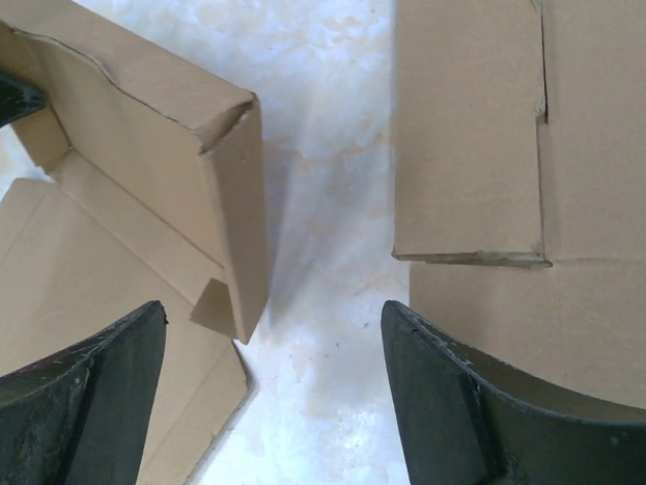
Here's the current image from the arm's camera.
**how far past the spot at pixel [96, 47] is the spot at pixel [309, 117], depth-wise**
9.8 centimetres

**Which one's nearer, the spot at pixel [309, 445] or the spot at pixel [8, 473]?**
The spot at pixel [8, 473]

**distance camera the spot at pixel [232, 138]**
14.8 centimetres

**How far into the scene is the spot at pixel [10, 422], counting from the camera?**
5.9 centimetres

